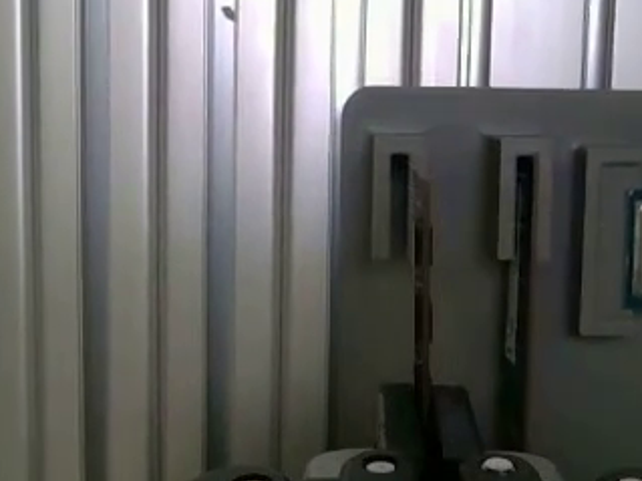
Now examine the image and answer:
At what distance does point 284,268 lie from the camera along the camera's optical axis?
0.258 meters

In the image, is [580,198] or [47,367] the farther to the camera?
[47,367]

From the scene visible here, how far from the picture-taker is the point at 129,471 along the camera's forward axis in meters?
0.269

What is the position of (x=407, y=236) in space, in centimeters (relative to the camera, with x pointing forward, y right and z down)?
(23.5, 2.6, -0.1)

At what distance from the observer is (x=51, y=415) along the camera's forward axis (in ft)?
0.878

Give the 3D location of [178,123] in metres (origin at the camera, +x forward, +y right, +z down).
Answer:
(0.252, -0.045, -0.037)

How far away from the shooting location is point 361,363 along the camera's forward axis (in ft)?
0.831

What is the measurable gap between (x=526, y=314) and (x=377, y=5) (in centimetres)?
10.7

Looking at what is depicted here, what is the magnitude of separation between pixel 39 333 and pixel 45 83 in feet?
0.263

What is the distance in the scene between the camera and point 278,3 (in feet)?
0.804

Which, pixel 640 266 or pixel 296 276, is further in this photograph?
pixel 296 276

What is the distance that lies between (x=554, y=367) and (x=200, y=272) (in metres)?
0.117

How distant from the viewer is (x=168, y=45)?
248 millimetres

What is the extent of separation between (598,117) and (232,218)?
0.391 feet

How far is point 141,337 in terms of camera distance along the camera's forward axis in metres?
0.263

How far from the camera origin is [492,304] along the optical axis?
0.248m

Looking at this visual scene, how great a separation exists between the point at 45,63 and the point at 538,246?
0.527 ft

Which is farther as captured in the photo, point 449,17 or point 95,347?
point 95,347

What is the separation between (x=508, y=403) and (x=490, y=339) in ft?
0.072

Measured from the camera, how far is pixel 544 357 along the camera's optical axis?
0.251 m

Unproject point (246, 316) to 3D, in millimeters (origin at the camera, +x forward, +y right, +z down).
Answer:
(260, -24, 24)
